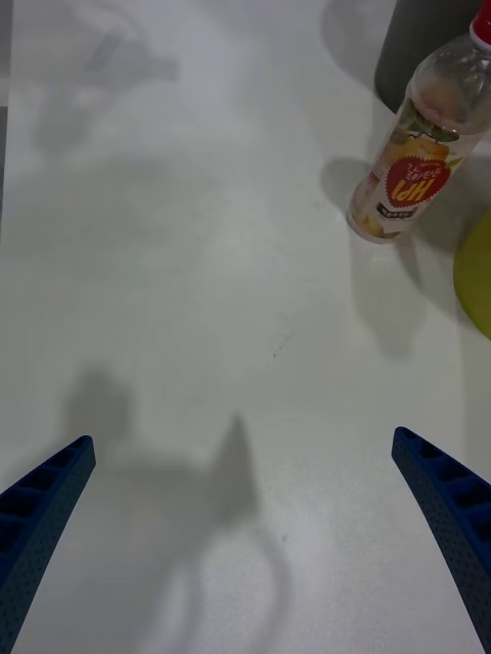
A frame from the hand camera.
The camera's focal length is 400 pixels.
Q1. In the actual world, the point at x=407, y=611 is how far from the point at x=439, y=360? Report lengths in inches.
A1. About 7.9 inches

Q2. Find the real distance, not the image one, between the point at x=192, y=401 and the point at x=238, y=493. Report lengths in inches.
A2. About 3.1 inches

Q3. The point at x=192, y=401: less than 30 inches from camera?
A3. Yes

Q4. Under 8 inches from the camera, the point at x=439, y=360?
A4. No

